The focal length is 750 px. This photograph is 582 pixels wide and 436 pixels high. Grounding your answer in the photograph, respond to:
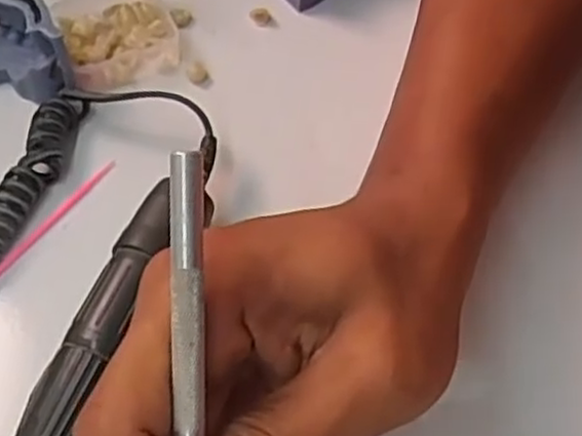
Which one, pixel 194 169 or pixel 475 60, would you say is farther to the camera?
pixel 475 60

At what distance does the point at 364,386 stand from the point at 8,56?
243 mm

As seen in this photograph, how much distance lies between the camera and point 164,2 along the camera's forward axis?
1.255ft

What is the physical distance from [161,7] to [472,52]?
0.17 metres

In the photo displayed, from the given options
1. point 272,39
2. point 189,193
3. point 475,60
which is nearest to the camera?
point 189,193

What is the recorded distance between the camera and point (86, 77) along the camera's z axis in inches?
13.51

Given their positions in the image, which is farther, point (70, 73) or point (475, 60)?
point (70, 73)

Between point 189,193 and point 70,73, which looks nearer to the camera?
point 189,193

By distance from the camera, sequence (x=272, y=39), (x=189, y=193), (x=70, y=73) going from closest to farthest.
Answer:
(x=189, y=193) → (x=70, y=73) → (x=272, y=39)

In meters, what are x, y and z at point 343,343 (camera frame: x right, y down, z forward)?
(0.013, 0.032, 0.199)

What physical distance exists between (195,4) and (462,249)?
0.708 ft

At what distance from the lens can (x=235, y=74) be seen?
0.36 meters

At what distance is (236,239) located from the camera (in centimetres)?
20.6

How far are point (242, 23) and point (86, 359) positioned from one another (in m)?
0.20

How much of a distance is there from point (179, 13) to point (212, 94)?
0.06m

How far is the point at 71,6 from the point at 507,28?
0.21m

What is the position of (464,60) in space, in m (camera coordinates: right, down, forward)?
(0.065, -0.060, 0.284)

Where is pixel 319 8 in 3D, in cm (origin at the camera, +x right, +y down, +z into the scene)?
(1.5, -11.1, 39.0)

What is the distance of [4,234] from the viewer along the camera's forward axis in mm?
293

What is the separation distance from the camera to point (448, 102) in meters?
0.27

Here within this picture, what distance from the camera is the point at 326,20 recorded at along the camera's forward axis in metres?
0.39

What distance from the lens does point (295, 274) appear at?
0.20m

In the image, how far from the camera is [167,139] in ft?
1.11
